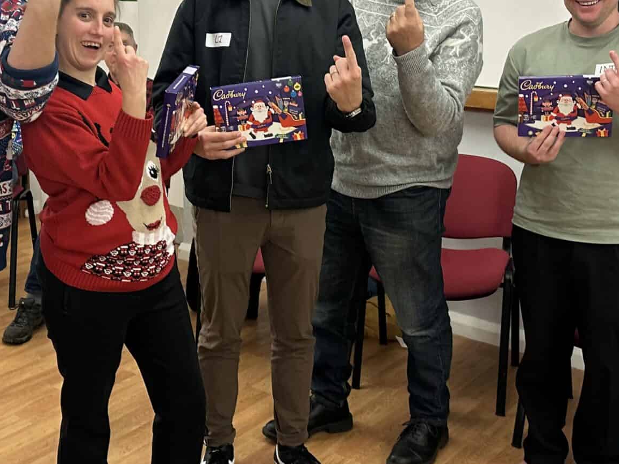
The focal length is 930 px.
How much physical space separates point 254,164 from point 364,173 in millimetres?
470

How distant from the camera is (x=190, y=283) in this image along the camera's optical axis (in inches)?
153

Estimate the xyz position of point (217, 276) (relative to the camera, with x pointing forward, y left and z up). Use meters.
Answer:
(2.58, 0.26, -0.12)

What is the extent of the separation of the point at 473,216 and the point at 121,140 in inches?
81.5

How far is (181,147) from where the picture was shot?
2281mm

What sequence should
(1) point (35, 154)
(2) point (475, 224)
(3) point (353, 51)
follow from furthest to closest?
(2) point (475, 224)
(3) point (353, 51)
(1) point (35, 154)

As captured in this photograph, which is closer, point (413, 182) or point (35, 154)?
point (35, 154)

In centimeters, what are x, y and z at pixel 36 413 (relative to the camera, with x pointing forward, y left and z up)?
(328, 97, -64)

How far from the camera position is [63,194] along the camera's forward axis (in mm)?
2071

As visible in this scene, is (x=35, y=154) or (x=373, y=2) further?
(x=373, y=2)

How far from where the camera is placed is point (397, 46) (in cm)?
251

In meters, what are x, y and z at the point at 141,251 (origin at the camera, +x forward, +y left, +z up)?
(2.10, 0.38, -0.04)

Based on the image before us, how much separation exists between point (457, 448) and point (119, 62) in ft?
6.25

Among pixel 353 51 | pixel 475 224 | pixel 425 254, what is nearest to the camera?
pixel 353 51

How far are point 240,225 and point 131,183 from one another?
0.58 metres

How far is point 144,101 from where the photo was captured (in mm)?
1959

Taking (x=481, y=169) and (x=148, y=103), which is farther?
(x=481, y=169)

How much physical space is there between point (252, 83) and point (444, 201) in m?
0.87

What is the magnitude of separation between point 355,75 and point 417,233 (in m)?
0.65

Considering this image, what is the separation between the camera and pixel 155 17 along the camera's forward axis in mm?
5434

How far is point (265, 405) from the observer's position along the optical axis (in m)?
3.43

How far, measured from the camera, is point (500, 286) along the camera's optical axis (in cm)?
352

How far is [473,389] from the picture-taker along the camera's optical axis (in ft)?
12.1
